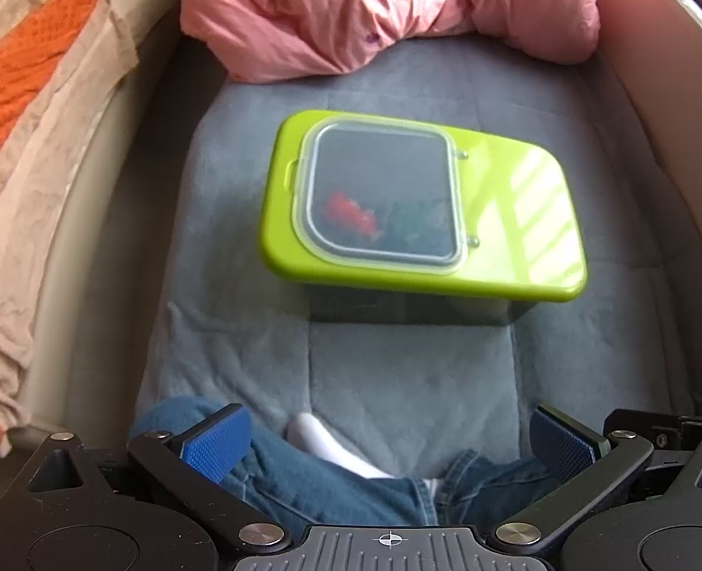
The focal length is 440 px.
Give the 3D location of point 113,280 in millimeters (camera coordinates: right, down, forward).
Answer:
(-528, -17, 871)

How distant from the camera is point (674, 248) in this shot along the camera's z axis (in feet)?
1.954

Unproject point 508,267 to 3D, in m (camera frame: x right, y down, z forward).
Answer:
(0.168, -0.020, 0.450)

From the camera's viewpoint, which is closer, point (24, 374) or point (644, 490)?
point (644, 490)

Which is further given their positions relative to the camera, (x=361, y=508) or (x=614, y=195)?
(x=614, y=195)

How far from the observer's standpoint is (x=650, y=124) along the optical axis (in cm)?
66.5

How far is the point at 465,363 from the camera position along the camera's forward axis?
545 millimetres

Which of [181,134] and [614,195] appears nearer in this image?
[614,195]

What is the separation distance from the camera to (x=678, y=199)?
59.6cm

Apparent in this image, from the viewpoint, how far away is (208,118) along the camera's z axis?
2.278ft

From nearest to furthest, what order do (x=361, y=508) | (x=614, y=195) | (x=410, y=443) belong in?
(x=361, y=508) → (x=410, y=443) → (x=614, y=195)

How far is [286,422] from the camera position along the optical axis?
0.492m

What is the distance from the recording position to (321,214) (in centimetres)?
45.0

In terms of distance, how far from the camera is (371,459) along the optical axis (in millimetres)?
489

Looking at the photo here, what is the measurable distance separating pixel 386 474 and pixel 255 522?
18.05 inches

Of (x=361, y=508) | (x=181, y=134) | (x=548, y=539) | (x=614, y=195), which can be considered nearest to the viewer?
(x=548, y=539)

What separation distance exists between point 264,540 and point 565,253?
0.493 metres

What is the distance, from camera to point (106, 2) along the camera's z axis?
673 mm

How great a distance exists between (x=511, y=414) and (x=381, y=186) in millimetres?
326

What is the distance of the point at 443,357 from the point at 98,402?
0.691 meters

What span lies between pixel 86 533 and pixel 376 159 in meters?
0.476

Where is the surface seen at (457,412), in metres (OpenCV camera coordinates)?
(0.131, 0.157, 0.518)

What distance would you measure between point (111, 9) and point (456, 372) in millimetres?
978
